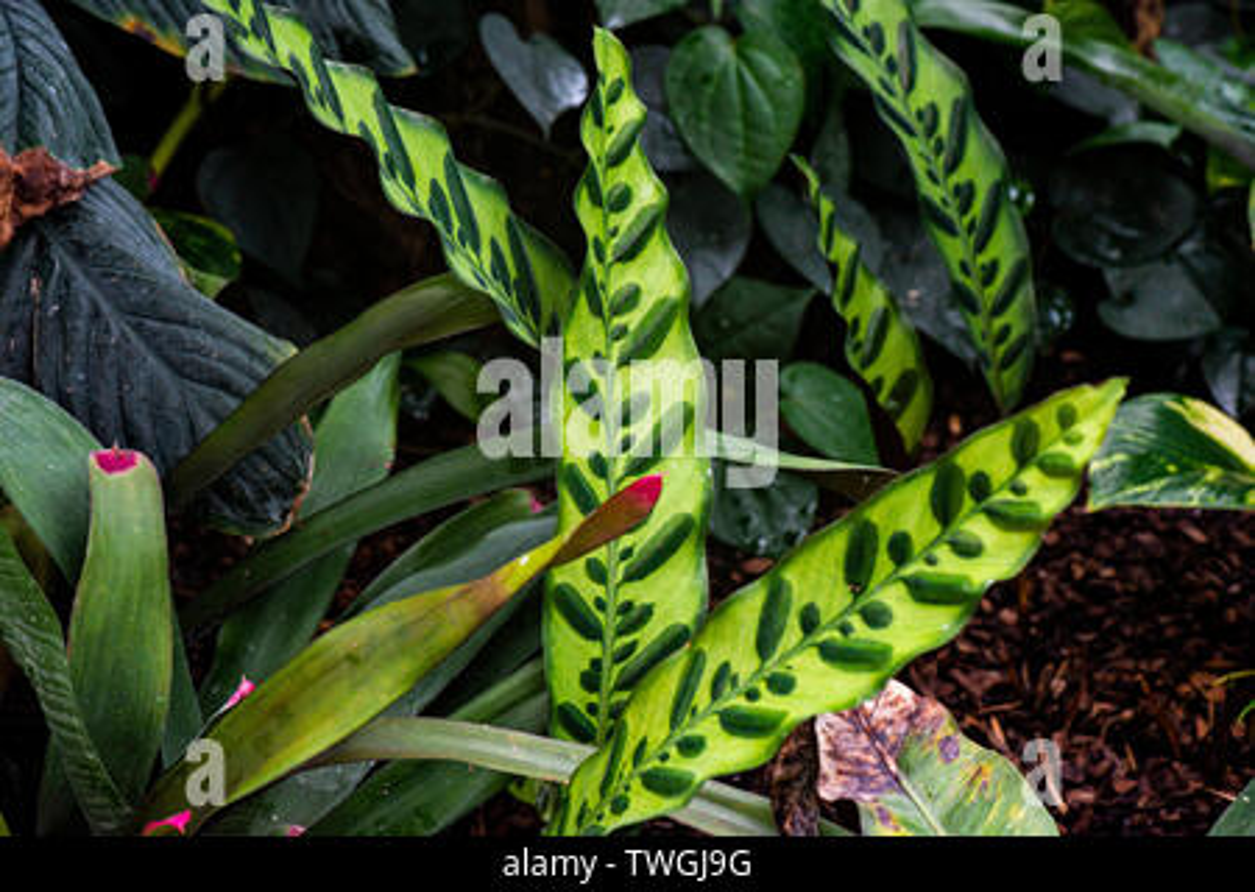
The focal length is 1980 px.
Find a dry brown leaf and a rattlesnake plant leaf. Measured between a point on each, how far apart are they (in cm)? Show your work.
Dry brown leaf: pixel (871, 742), depth ~ 83.1 cm
Rattlesnake plant leaf: pixel (628, 427), depth ~ 82.9 cm
Offset in the image plane ~ 16.7 cm
Depth offset = 83.1 - 82.9 = 0.2 cm
Total distance = sqrt(offset in the image plane**2 + depth offset**2) = sqrt(16.7**2 + 0.2**2) = 16.7 cm
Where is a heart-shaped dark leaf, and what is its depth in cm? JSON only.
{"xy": [737, 104], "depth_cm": 116.7}
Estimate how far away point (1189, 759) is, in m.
1.030
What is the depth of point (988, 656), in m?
1.123
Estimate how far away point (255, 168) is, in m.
1.299
